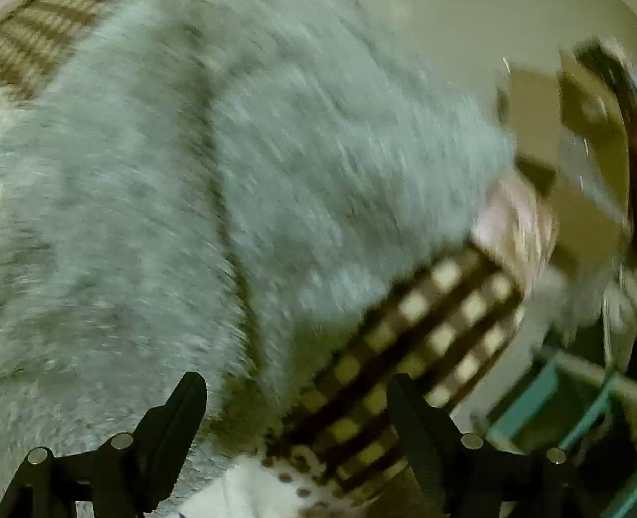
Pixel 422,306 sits 144 mm from the camera.
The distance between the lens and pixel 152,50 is 119 mm.
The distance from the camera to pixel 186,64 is 122 mm.
